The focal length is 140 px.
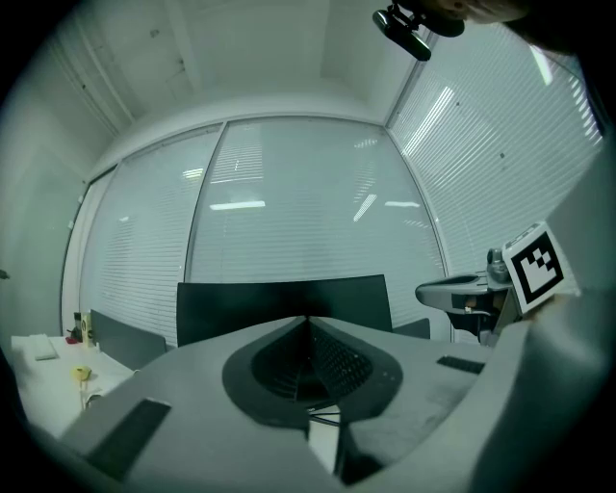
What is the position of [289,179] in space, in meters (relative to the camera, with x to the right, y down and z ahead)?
(-0.094, -0.334, 0.683)

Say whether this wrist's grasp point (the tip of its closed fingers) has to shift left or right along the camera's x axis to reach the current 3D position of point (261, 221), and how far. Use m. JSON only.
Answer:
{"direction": "left", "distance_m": 0.209}

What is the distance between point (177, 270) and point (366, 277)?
74.4 centimetres

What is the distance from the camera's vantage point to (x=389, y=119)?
2.931ft

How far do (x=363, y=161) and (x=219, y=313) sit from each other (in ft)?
3.27

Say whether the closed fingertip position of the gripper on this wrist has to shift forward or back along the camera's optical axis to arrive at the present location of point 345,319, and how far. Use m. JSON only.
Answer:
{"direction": "forward", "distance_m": 0.257}

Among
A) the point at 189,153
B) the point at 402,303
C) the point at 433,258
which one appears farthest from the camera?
the point at 189,153

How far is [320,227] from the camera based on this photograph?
618mm

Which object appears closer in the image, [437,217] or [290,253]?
[290,253]

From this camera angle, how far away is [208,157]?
0.69 meters

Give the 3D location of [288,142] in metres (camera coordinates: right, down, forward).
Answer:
(-0.122, -0.644, 0.779)

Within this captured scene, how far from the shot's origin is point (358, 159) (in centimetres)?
78.3

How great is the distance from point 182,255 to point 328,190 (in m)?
0.74

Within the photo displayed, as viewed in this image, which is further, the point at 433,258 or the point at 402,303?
the point at 433,258

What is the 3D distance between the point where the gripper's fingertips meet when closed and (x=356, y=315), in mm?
331

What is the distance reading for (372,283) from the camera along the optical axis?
43.0cm

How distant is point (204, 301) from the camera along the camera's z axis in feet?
0.95

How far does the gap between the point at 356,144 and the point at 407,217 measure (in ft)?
1.91

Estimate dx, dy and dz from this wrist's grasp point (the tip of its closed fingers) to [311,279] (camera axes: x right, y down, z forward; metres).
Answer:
(0.005, 0.074, 0.438)

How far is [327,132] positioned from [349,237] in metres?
0.78

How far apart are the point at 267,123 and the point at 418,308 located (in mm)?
1441

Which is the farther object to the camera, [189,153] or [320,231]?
[189,153]

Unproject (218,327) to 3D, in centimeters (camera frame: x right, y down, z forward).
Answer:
(-20.6, 18.9, 28.0)

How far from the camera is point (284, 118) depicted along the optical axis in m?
0.87

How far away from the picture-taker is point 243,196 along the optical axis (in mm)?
633

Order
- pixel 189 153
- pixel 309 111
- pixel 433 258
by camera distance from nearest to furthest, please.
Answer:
pixel 433 258 → pixel 189 153 → pixel 309 111

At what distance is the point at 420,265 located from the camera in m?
0.61
